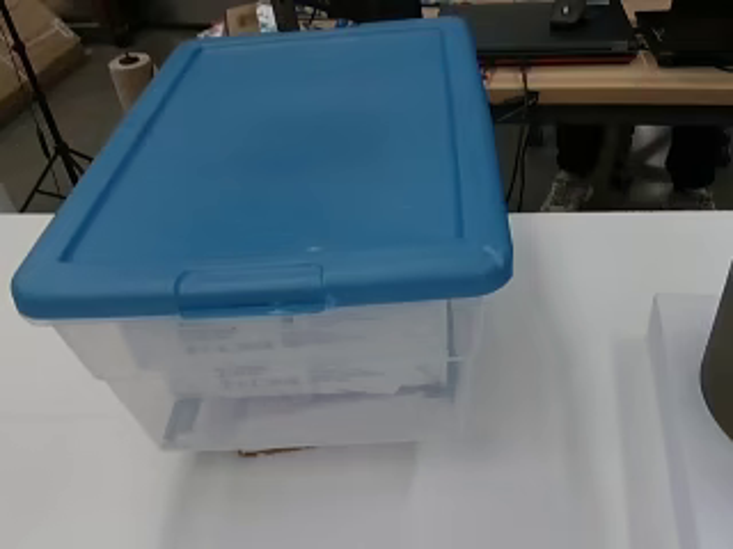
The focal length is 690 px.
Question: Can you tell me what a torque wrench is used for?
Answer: A torque wrench is used to tighten bolts or nuts to a specific torque.

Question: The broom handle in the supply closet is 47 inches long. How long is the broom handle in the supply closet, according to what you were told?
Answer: The broom handle is 47 inches long.

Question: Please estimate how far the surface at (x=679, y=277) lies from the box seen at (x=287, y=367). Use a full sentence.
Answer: As the crow flies, the surface at (x=679, y=277) to the box seen at (x=287, y=367) is 42.7 cm.

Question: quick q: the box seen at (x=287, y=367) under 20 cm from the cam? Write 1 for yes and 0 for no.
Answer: 0

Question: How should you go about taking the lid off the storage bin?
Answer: Release the front latch, then lift gently.

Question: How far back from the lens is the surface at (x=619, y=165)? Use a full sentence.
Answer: The camera is separated from the surface at (x=619, y=165) by 230.1 cm.

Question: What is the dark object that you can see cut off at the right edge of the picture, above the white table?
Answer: It is a dark, rounded object that is only partly in view, so its exact identity is unclear.

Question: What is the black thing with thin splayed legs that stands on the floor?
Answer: It looks like a tripod stand.

